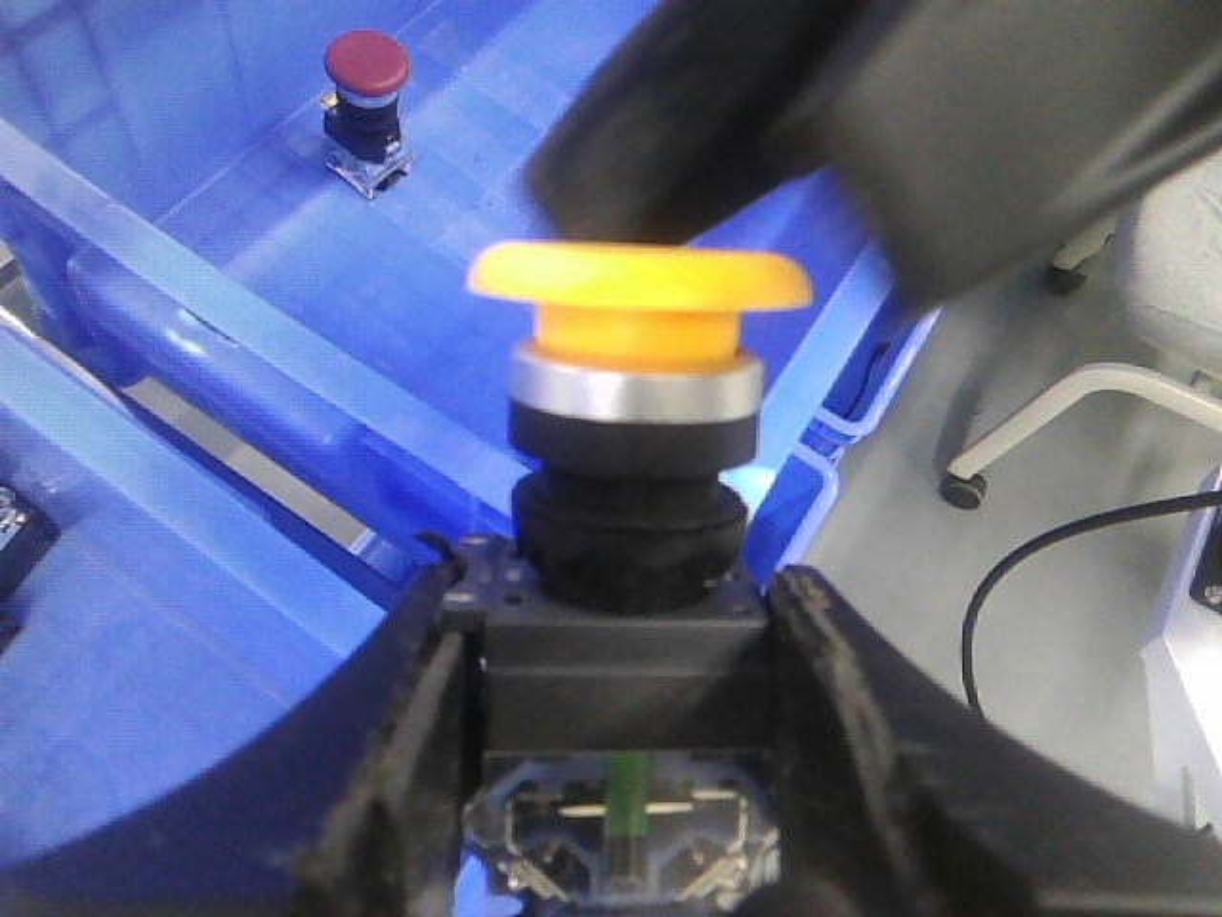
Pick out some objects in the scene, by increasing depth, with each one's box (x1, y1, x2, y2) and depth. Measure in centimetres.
1. black plastic part: [741, 567, 1222, 917]; 7.6 cm
2. black plastic part: [510, 401, 758, 478]; 10.3 cm
3. black plastic part: [443, 539, 775, 755]; 10.3 cm
4. black plastic part: [512, 468, 747, 615]; 10.3 cm
5. black plastic part: [0, 483, 59, 602]; 36.2 cm
6. red push button: [325, 29, 411, 97]; 43.1 cm
7. blue plastic bin: [0, 0, 886, 544]; 45.4 cm
8. black plastic part: [325, 96, 401, 162]; 46.1 cm
9. black plastic part: [939, 472, 987, 510]; 135.9 cm

